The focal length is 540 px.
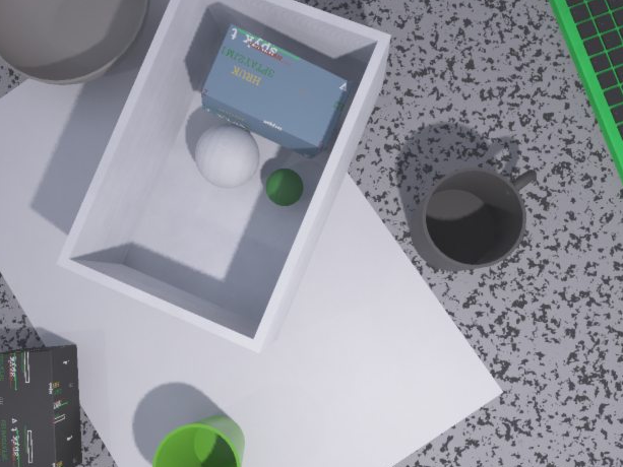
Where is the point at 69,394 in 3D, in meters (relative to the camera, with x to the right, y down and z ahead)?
(-0.258, 0.172, 0.567)

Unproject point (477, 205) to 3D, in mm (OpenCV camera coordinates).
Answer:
(174, -29, 577)

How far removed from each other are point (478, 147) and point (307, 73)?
0.687 ft

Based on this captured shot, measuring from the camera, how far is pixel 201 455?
569 mm

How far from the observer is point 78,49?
0.624 m

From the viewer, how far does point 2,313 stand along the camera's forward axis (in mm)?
604

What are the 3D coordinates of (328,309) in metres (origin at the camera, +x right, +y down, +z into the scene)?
(0.018, 0.081, 0.580)

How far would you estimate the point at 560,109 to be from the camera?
585mm

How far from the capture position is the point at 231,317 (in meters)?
0.539

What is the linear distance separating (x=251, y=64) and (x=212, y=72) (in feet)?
0.116

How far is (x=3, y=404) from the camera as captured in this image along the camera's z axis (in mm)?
538

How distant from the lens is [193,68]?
58.0 cm

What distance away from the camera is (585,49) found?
57.4cm

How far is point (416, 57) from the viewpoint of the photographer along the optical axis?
60.1 cm
